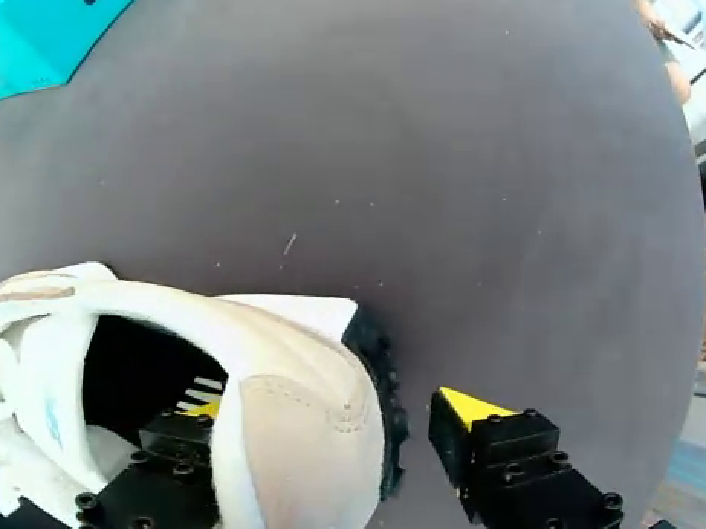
the surface at <613, 217> ↔ the surface at <92, 153> distance: 0.372 metres
the surface at <231, 236> depth: 0.161 metres
dist the surface at <454, 425> to the surface at <231, 236>: 0.136 metres
